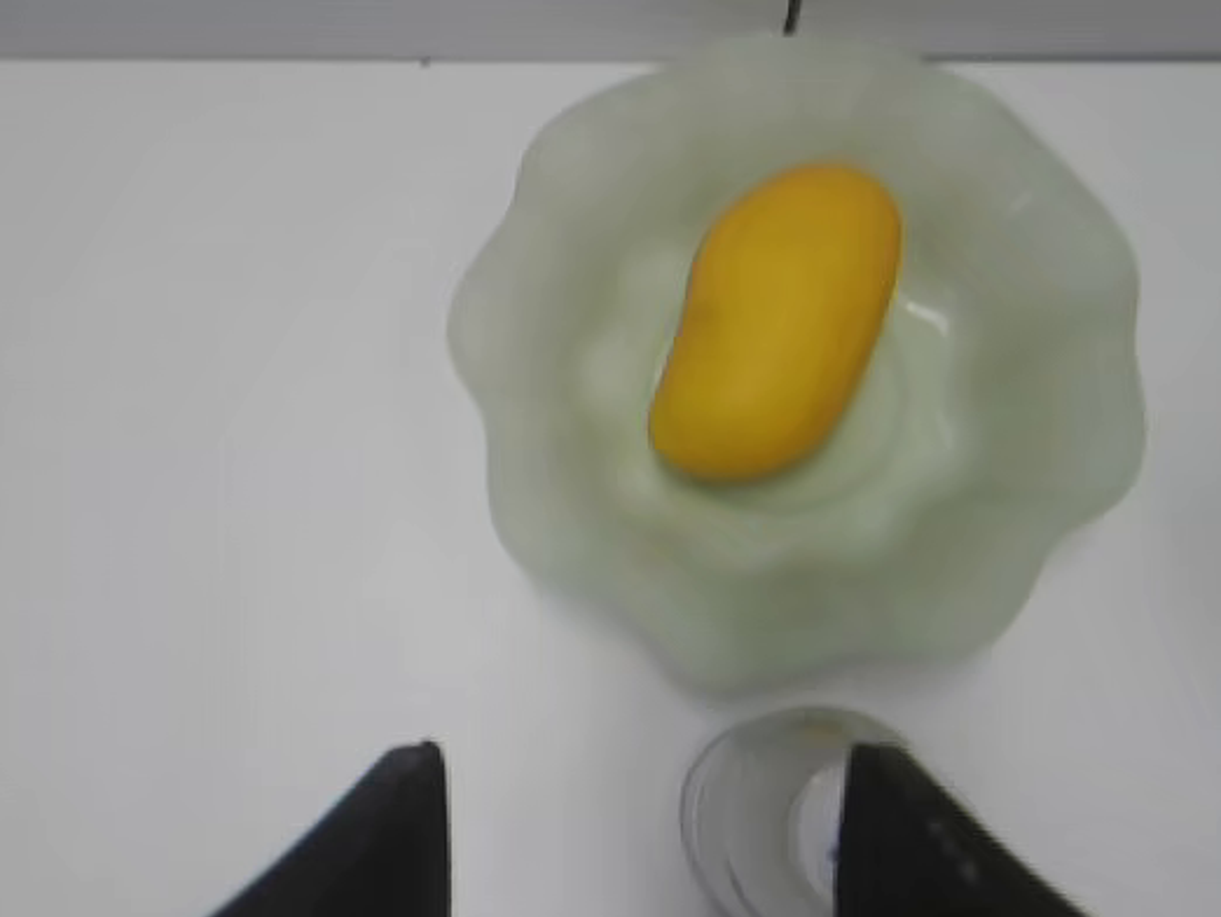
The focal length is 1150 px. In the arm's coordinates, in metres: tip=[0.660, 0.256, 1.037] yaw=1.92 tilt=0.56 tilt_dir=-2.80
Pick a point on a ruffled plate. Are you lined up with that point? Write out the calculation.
Ruffled plate: pixel (1049, 506)
Where the gripper would land: (628, 780)
Gap right in the image ≈ 0.122 m
Gap up in the image ≈ 0.080 m
Image right, in the arm's axes = (cos(yaw), sin(yaw)) = (cos(1.92), sin(1.92)) = (-0.342, 0.940)
Image up, in the arm's axes = (-sin(yaw), cos(yaw)) = (-0.940, -0.342)
Move = gap right * image right + gap up * image up = 0.122 * (-0.342, 0.940) + 0.080 * (-0.940, -0.342) = (-0.117, 0.087) m
Target = tip + move = (0.660, 0.256) + (-0.117, 0.087) = (0.543, 0.343) m
Distance to move = sqrt((-0.117)^2 + 0.087^2) = 0.146 m
Lined up (within 0.02 m)? 0.146 >= 0.02, so no
